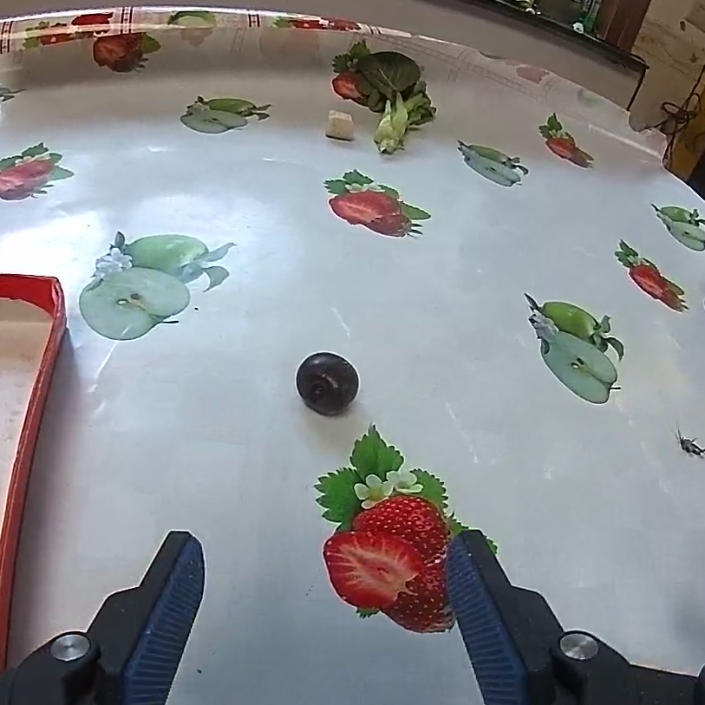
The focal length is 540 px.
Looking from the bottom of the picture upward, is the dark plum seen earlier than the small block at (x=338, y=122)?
Yes

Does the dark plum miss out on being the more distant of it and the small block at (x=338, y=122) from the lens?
Yes

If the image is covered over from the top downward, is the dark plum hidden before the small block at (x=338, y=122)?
No

